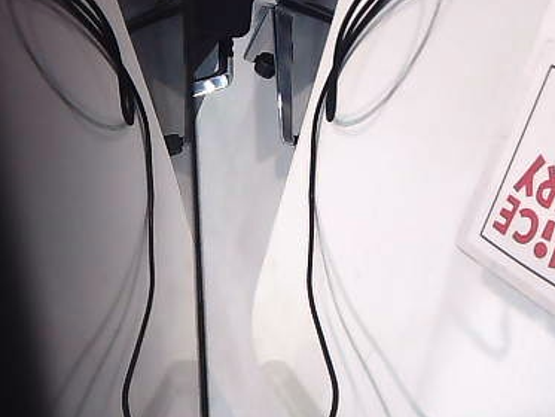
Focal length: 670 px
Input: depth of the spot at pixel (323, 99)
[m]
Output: 0.474
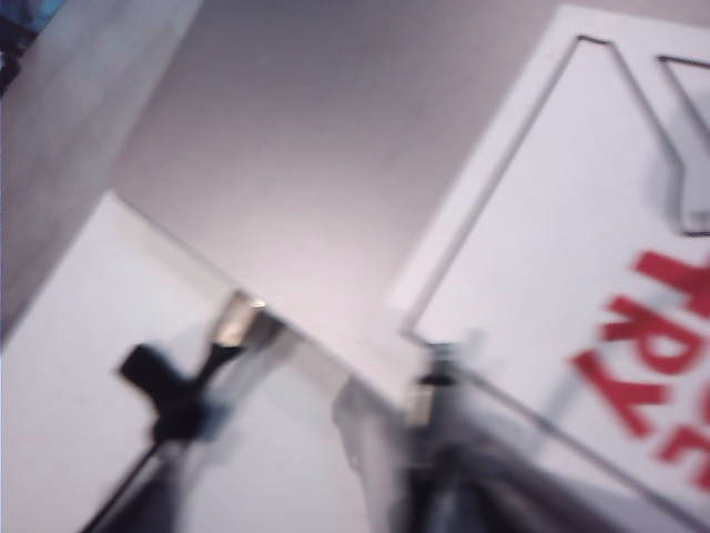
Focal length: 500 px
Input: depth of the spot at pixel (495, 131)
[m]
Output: 0.113
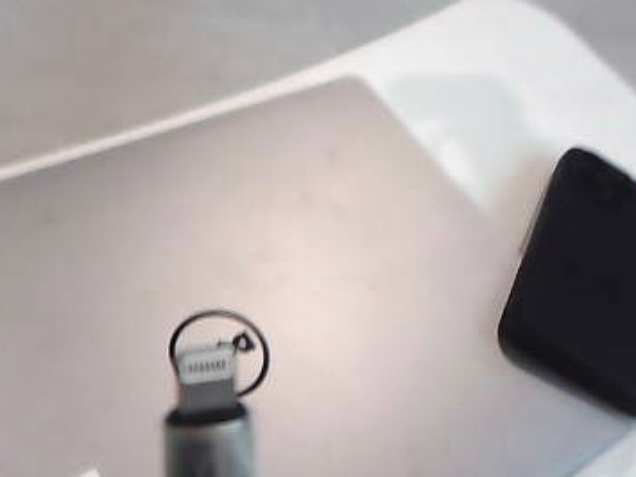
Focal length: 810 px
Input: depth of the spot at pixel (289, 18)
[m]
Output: 1.600
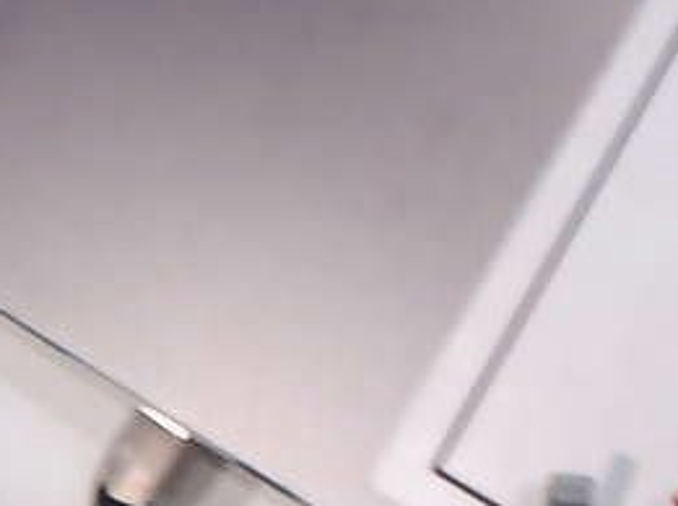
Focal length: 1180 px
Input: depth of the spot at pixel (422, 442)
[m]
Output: 0.174
